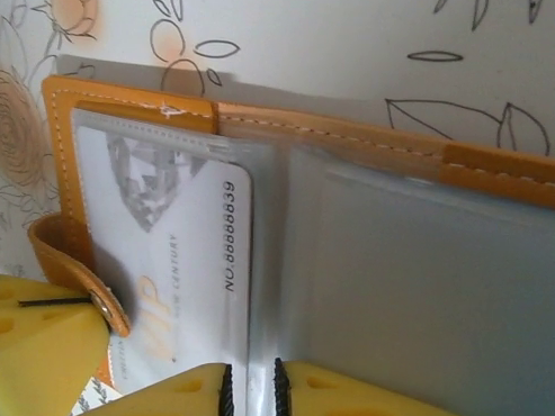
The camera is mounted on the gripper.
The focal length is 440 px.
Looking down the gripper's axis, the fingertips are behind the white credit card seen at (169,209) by 0.020 m.
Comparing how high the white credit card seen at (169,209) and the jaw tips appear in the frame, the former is higher.
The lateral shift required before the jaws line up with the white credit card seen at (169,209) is 0.019 m to the left.
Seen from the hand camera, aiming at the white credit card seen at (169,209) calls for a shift up.
